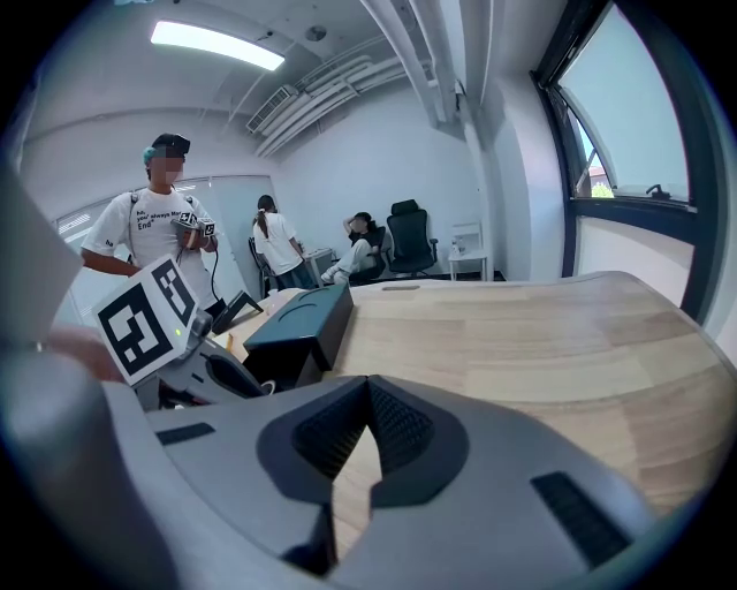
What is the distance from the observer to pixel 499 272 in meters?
1.972

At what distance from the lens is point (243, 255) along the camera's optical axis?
2359 millimetres

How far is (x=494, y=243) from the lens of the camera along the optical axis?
189.9 centimetres

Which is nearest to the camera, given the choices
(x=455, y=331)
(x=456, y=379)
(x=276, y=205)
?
(x=456, y=379)

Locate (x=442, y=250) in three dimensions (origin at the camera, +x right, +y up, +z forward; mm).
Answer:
(1021, 559, 2224)

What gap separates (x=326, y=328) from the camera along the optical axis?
26.9 cm

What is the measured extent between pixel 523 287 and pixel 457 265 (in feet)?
7.007

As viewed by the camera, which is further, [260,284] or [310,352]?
[260,284]

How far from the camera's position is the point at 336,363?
0.891ft

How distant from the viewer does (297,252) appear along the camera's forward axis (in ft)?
6.340

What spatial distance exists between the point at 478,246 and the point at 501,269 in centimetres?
43.2

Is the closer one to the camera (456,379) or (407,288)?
(456,379)

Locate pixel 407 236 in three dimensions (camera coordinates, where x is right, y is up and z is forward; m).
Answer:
(0.517, 0.724, 2.201)

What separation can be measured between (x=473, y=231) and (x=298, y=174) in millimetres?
2916

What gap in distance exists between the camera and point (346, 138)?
2.052m

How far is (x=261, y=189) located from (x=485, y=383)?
3.626 metres

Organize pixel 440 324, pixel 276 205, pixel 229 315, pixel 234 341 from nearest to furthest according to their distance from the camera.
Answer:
pixel 440 324
pixel 234 341
pixel 229 315
pixel 276 205

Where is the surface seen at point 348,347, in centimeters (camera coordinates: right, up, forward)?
(-3.6, -10.2, 30.5)

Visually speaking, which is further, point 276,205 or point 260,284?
point 276,205

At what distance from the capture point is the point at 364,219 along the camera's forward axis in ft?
7.397

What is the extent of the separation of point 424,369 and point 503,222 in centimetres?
211.4

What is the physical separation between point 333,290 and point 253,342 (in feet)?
0.682

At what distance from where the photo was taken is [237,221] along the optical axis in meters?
2.237
